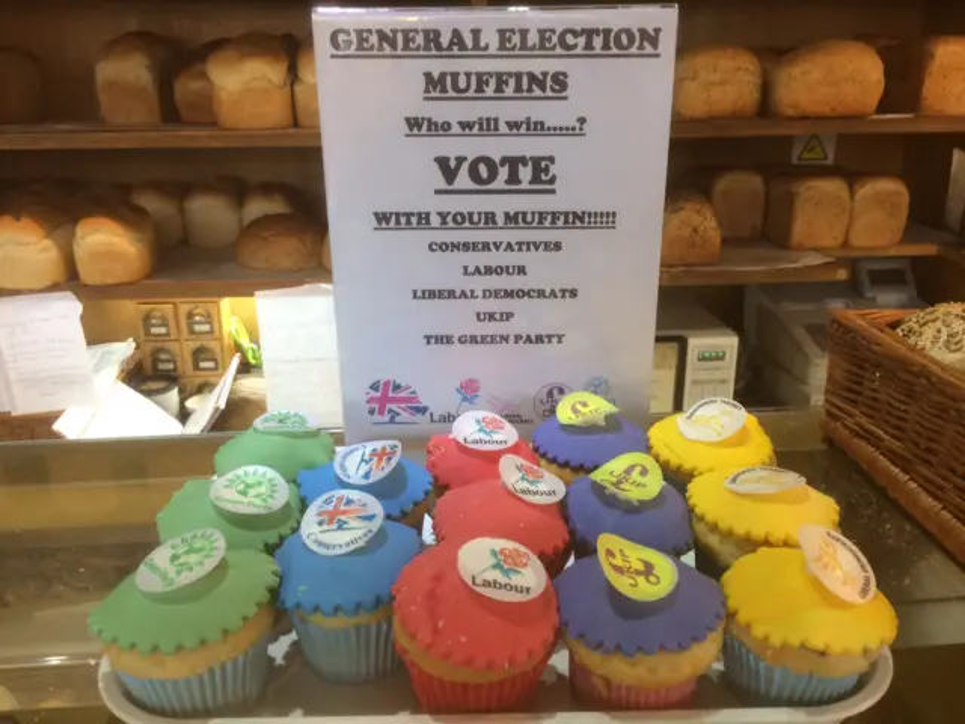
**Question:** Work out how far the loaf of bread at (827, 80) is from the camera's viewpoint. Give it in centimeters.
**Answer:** 153.2

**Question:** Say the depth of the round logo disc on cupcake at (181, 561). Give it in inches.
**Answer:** 24.8

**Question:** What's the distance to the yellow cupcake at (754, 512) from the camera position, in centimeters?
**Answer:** 68.7

